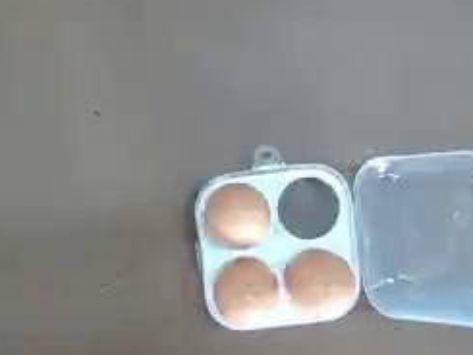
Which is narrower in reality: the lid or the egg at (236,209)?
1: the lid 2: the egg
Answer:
2
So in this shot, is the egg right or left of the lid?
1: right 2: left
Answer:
2
